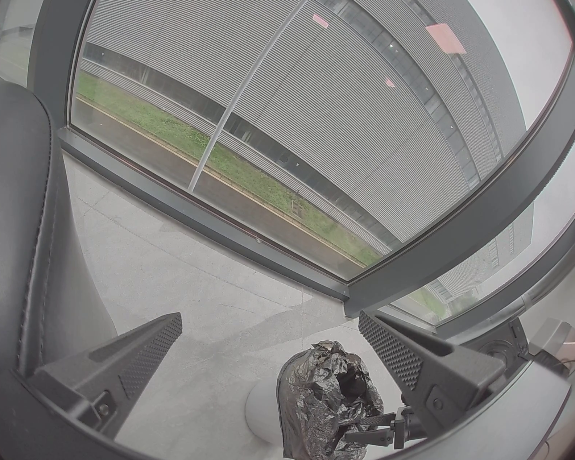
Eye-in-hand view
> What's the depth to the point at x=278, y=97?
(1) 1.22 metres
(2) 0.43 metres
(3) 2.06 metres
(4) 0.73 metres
(2)
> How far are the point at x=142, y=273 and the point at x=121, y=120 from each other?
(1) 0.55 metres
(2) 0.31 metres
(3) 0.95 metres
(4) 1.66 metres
(1)
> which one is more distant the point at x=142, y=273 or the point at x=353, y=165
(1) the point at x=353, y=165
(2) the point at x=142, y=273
(1)
